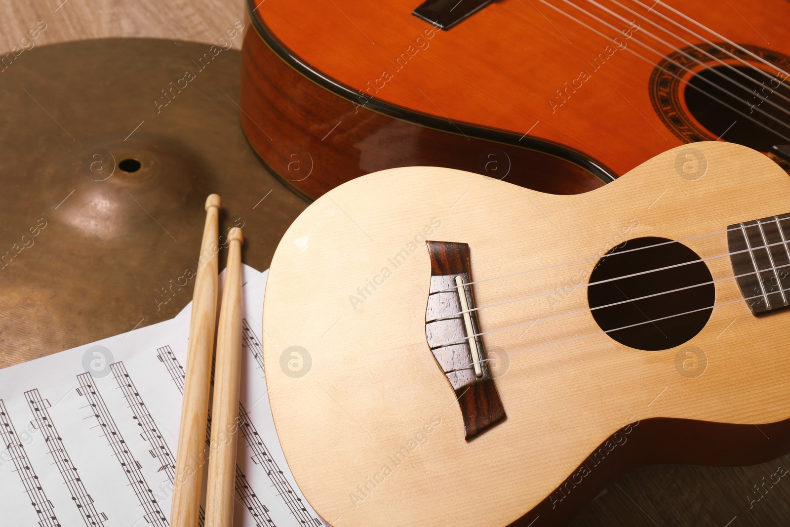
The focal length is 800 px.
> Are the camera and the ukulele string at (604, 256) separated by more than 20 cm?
yes
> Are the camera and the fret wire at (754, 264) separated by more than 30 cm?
yes
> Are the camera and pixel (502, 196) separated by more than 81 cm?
no
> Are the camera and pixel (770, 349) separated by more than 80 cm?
no
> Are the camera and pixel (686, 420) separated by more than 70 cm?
no
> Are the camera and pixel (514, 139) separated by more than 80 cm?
no
